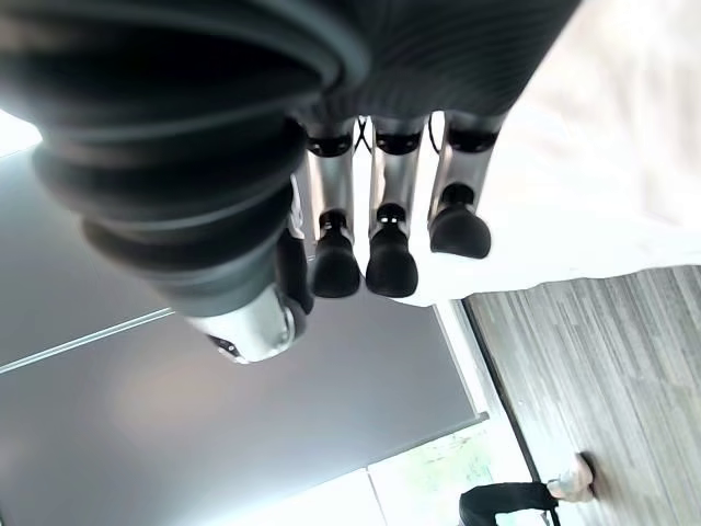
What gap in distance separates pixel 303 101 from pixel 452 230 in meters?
0.083

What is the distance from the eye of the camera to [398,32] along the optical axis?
7.1cm

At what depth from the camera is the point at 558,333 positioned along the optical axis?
1.095 meters

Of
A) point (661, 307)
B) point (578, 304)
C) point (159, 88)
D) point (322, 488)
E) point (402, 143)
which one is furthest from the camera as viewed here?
point (322, 488)

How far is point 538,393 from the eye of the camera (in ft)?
4.336

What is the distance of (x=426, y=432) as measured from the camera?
1.710 metres

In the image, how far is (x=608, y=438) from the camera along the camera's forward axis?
1.034 metres

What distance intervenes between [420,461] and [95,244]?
1949 mm

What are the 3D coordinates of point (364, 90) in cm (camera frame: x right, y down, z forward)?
(0.7, -4.7, 8.6)

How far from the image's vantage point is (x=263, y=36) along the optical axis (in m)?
0.058

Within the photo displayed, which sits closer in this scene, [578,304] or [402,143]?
[402,143]

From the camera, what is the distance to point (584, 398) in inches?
42.61

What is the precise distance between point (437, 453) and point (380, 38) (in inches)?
77.40

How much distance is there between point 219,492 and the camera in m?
1.685

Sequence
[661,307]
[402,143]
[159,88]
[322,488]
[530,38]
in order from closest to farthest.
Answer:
[159,88] < [530,38] < [402,143] < [661,307] < [322,488]

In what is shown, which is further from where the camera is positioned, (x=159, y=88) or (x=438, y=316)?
(x=438, y=316)

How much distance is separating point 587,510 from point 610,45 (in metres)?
1.600

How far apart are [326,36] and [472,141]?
2.97 inches

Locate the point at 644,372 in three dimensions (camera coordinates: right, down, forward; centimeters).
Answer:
(75.3, 22.5, 83.9)

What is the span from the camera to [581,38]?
220 mm

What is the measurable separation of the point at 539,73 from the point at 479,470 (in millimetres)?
1932

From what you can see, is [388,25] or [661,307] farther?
[661,307]

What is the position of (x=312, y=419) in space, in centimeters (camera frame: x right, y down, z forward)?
(-10.6, 69.1, 171.3)
